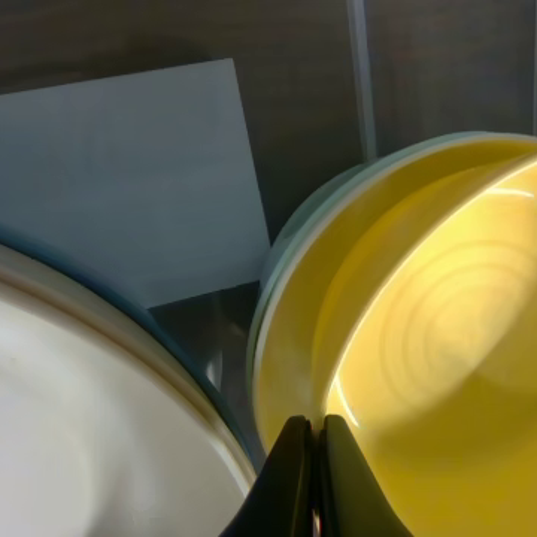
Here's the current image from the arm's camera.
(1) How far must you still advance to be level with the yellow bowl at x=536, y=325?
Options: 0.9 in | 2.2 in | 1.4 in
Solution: 2.2 in
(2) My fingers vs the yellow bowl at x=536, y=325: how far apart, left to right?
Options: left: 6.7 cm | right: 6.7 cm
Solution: right: 6.7 cm
